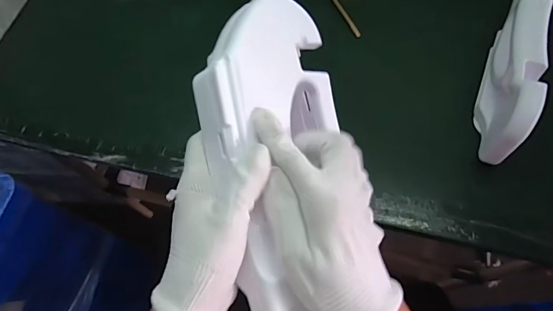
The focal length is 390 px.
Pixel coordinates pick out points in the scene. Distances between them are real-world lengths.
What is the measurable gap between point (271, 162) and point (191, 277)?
0.087 metres

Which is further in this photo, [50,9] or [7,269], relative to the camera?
[50,9]

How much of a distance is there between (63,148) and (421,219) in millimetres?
520

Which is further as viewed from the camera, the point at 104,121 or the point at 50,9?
the point at 50,9

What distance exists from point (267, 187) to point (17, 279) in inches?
23.61

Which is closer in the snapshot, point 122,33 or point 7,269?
point 7,269

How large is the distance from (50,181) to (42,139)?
813mm

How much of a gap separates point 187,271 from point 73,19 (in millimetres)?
627

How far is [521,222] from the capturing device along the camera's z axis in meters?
0.497

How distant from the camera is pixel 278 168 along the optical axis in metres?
0.260

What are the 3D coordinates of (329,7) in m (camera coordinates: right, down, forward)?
(0.097, -0.268, 0.691)

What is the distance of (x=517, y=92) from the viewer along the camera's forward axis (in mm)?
449

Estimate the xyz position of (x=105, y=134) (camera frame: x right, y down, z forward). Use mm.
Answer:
(-260, -31, 584)

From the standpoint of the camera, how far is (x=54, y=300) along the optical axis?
2.550 ft

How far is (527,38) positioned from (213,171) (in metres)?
0.433

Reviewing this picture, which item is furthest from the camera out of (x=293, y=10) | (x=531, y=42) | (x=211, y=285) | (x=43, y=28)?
(x=43, y=28)

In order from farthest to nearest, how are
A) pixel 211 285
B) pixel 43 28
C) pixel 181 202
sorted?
pixel 43 28 > pixel 181 202 > pixel 211 285

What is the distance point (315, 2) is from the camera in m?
0.695

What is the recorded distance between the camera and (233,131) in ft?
0.877

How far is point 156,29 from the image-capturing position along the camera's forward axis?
69.4cm

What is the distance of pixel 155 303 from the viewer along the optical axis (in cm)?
24.6

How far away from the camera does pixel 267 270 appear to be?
0.855 ft

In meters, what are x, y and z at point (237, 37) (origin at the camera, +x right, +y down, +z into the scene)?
(-0.029, -0.087, 0.281)
